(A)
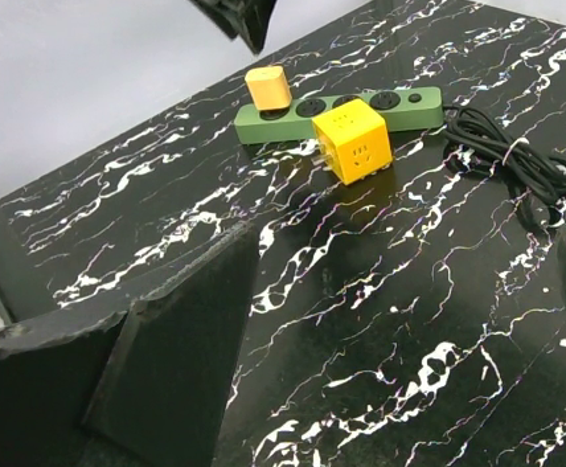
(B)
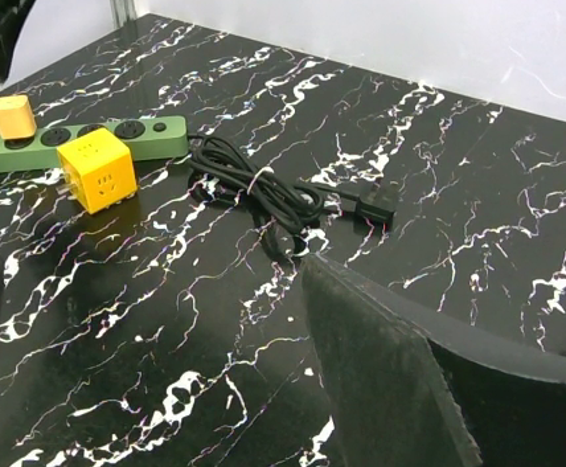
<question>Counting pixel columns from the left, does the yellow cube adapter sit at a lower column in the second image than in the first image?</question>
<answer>Yes.</answer>
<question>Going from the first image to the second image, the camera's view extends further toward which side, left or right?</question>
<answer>Right.</answer>
